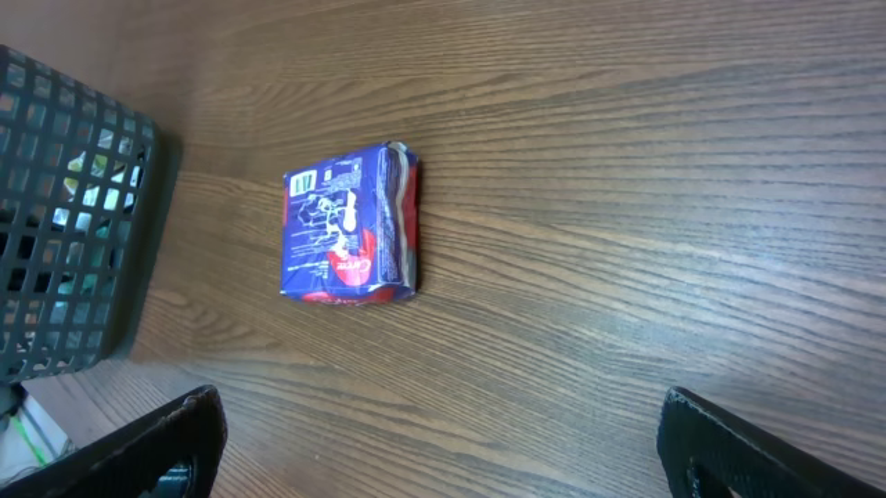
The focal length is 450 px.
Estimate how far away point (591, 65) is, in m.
0.337
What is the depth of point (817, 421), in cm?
23.5
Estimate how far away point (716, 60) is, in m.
0.292
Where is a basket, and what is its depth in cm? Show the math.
Position in the image: (85, 184)
Edge pixels: (87, 86), (87, 367)
Apparent span = 367 − 86 = 281 px
Physical span ≈ 35.1 cm
Depth = focal length × physical span / apparent span = 450 × 35.1 / 281 = 56.2 cm
